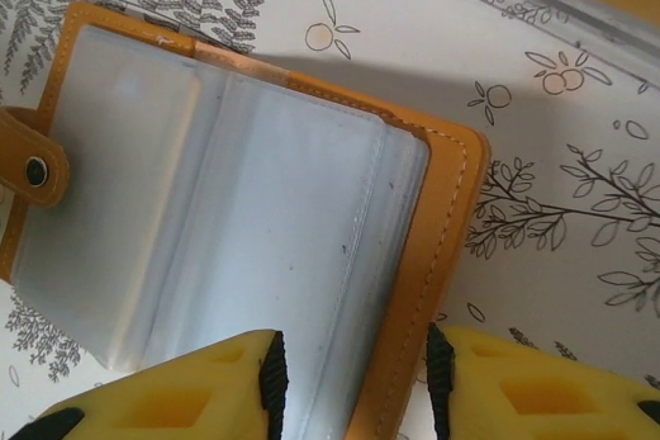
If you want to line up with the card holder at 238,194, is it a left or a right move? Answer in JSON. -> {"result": "left"}
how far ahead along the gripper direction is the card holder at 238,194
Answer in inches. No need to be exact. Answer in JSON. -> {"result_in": 2}
